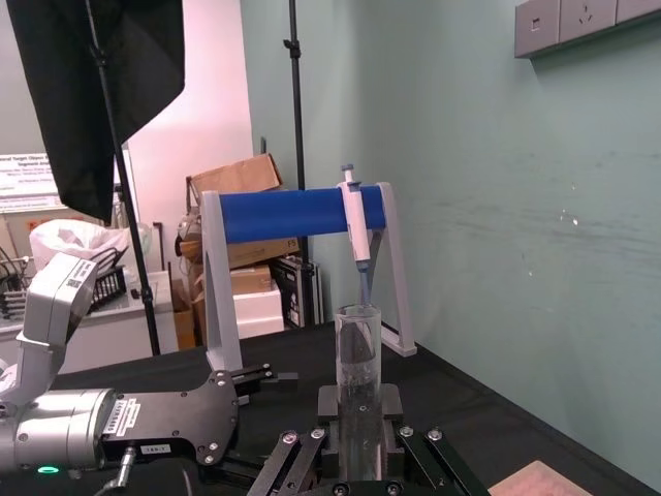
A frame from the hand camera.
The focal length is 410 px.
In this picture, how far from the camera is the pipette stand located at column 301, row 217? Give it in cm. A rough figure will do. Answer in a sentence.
Along the camera's viewing axis, the pipette stand located at column 301, row 217 is 60cm out.
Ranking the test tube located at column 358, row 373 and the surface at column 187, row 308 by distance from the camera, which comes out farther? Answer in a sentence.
Of the test tube located at column 358, row 373 and the surface at column 187, row 308, the more remote from the camera is the surface at column 187, row 308.
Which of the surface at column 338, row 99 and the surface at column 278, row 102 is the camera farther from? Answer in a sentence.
Between the surface at column 338, row 99 and the surface at column 278, row 102, the more distant from the lens is the surface at column 278, row 102.
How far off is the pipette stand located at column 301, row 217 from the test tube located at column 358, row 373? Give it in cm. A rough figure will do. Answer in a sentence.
The segment joining the test tube located at column 358, row 373 and the pipette stand located at column 301, row 217 has a length of 46cm.
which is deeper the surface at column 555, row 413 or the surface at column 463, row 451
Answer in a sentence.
Comparing the surface at column 463, row 451 and the surface at column 555, row 413, the more distant object is the surface at column 555, row 413.
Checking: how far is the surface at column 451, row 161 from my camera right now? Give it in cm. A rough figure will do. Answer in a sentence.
The camera is separated from the surface at column 451, row 161 by 97cm.
